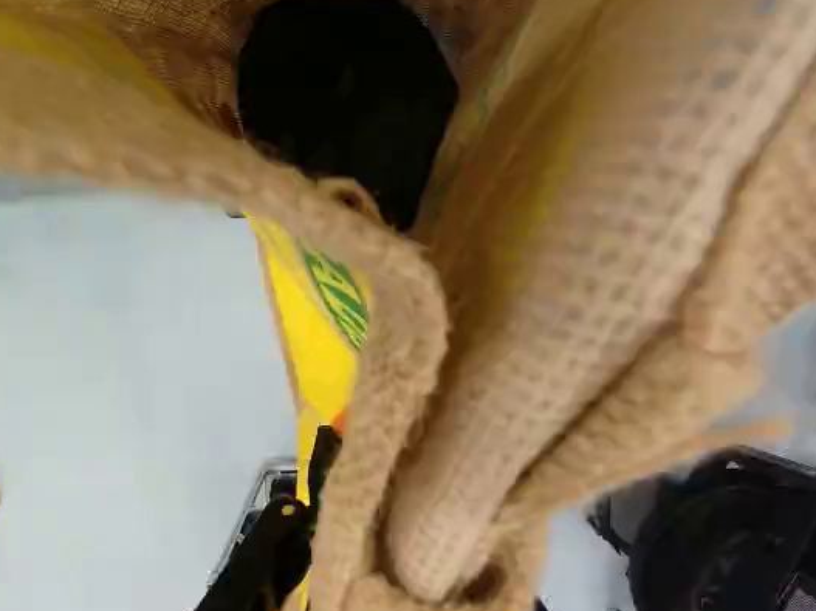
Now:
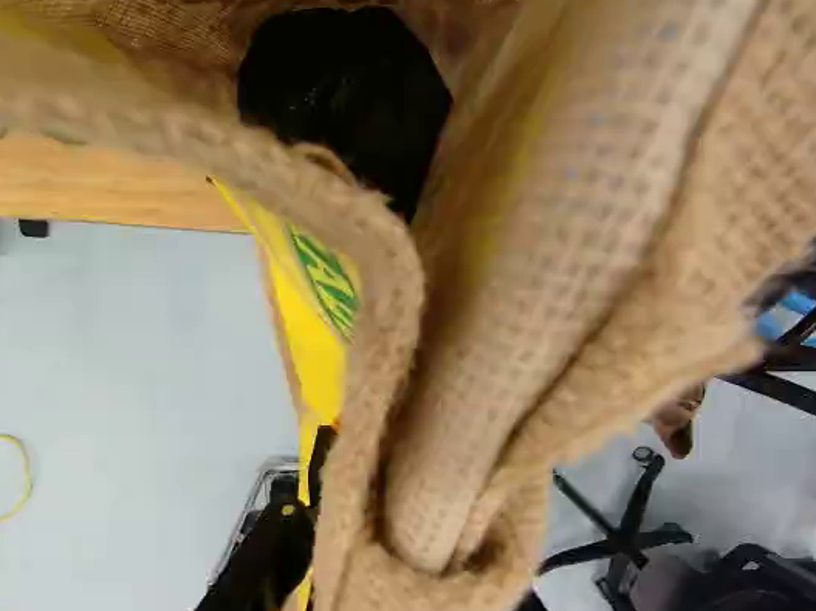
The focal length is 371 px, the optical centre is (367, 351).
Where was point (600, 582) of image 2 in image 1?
[592, 519]
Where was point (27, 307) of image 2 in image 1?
out of view
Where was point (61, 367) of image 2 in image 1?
[4, 370]
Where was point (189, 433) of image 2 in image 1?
[141, 419]
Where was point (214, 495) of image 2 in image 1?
[178, 479]
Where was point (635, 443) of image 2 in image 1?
hidden
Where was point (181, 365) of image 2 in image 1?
[120, 351]
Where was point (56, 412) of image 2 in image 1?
[8, 416]
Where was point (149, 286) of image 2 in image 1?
[73, 275]
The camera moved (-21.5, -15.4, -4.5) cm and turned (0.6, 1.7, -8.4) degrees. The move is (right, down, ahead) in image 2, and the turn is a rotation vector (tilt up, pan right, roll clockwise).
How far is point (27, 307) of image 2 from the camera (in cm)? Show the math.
Match in image 1: out of view, so can't triangulate
Estimated depth: about 115.2 cm
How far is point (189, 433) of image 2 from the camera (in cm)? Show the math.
Match in image 1: (141, 419)
Lens distortion: small
Corrected for the turn = (141, 419) rotated by (-0.6, -1.7, 8.4) degrees = (117, 389)
Shift in x = 117 - 189 = -72 px
Pixels from centre = 117 - 367 = -250 px
Depth = (focal length * move right - pixels from centre * move ahead) / shift = (371 * (-21.5) - (-250) * (-4.5)) / (-72) = (-7976.5 - 1125) / (-72) = -9101.5 / (-72) = 126.4 cm
